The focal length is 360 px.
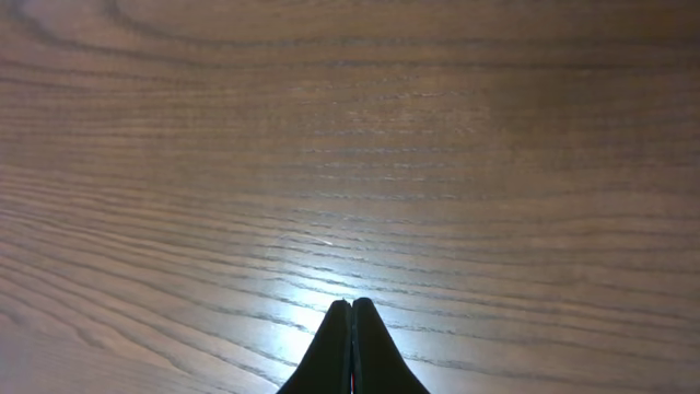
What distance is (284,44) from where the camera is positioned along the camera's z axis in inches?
7.32

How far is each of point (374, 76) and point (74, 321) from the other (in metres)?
0.29

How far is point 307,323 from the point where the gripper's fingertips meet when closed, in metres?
0.12

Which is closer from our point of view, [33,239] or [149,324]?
[149,324]

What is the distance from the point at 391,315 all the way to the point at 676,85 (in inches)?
6.15

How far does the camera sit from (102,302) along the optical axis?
0.26m

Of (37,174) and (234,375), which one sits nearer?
(234,375)

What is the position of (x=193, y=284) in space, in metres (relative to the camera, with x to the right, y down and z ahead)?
(-0.099, 0.057, 0.228)

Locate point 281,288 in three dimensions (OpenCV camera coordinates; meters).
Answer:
(-0.038, 0.054, 0.206)

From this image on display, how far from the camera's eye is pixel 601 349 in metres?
0.15

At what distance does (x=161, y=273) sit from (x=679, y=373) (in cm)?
27.8

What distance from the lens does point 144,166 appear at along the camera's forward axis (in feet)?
0.75

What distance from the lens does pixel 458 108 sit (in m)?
0.16

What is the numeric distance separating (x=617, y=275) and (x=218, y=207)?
205 mm

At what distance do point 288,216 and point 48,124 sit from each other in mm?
201

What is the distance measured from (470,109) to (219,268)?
16.9 cm

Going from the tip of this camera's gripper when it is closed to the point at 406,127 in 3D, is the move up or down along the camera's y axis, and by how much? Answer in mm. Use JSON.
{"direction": "up", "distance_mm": 68}

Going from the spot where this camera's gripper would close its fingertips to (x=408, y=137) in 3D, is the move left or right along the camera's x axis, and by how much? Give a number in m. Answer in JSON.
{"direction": "right", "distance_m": 0.030}

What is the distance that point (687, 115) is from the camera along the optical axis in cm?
13.6

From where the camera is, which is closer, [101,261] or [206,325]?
[206,325]

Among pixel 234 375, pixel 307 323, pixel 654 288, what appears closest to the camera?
pixel 654 288

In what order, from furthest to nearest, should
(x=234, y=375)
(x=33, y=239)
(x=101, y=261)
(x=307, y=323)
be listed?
(x=33, y=239) > (x=101, y=261) > (x=234, y=375) > (x=307, y=323)

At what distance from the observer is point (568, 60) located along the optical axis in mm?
146

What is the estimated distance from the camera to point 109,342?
262mm

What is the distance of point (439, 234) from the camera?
0.17 meters

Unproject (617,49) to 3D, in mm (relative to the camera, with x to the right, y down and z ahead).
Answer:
(108, -58, 140)

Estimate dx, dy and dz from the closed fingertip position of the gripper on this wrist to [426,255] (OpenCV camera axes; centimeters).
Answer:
(3.9, -0.5, 8.1)
